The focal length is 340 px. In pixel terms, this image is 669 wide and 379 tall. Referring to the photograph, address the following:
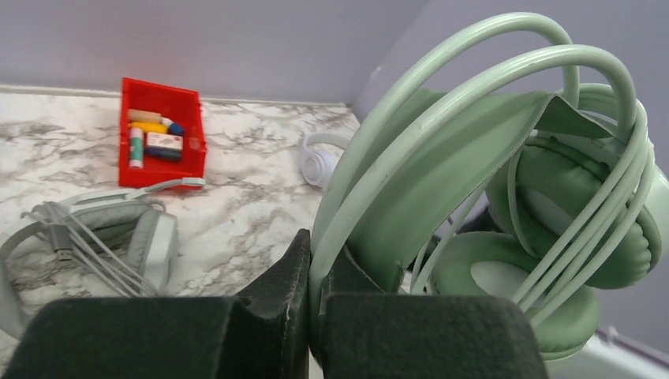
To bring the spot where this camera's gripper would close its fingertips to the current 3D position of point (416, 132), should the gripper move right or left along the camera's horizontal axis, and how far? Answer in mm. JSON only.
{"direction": "right", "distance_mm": 28}

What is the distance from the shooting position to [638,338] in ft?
1.914

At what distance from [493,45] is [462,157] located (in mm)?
711

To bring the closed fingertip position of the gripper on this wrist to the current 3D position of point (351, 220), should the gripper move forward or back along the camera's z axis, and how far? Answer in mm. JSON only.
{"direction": "back", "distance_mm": 51}

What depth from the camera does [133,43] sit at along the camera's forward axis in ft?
1.859

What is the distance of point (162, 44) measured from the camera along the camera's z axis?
58.9 cm

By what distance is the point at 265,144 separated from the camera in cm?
74.0

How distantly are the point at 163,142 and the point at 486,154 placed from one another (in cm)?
60.7

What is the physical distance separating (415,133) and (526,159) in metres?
0.129

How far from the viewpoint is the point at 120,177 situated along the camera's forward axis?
500mm

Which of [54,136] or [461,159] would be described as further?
[54,136]

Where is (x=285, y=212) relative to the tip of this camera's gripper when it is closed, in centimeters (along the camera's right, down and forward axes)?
(-9.4, 1.7, 51.9)

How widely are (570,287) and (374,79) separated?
86.0cm

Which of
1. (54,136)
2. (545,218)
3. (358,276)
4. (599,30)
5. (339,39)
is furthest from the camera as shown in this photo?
(339,39)

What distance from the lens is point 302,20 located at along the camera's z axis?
67.8 centimetres

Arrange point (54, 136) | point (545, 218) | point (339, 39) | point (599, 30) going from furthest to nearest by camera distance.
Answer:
point (339, 39), point (599, 30), point (54, 136), point (545, 218)

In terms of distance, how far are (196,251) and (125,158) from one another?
0.173 meters

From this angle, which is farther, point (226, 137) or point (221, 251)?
point (226, 137)

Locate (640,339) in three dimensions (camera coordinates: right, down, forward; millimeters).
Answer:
(521, 252, 583)

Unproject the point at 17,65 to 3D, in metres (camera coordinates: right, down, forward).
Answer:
(-0.491, -0.197, 0.519)

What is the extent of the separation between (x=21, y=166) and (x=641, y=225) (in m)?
0.674

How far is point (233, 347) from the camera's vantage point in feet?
0.115

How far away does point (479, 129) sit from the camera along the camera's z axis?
0.104 m

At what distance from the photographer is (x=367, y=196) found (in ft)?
0.312

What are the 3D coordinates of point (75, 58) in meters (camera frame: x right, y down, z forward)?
(-0.425, -0.218, 0.546)

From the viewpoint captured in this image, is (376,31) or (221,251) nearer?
(221,251)

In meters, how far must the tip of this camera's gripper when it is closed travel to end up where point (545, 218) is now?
0.139
